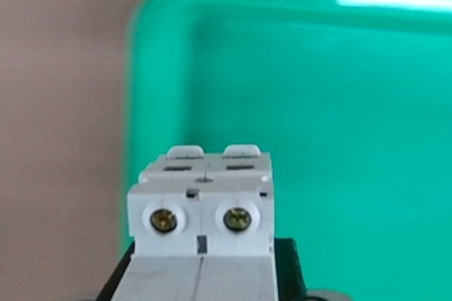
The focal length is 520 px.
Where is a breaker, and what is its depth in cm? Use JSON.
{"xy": [203, 268], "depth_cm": 12.1}
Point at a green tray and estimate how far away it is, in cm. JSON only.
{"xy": [429, 142], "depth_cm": 30.2}
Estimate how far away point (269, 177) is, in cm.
13.8
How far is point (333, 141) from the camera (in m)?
0.307
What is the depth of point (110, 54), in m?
0.310
